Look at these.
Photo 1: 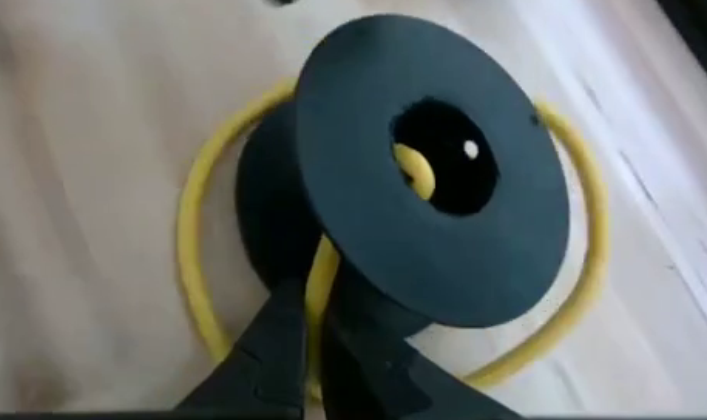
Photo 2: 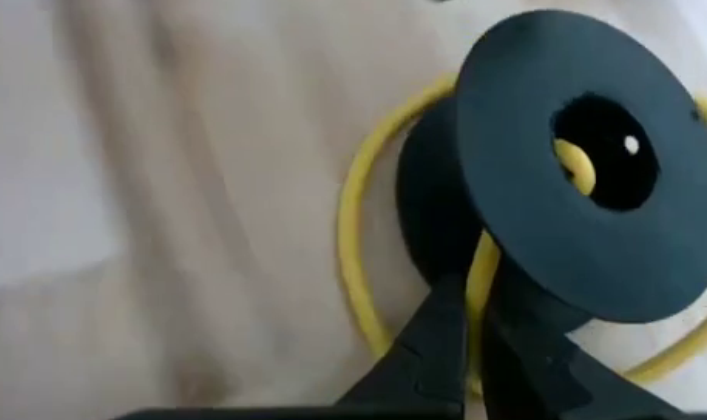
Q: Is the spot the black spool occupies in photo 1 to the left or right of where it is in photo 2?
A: left
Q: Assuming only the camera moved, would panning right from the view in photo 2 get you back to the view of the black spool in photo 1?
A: yes
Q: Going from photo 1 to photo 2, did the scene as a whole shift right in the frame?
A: yes
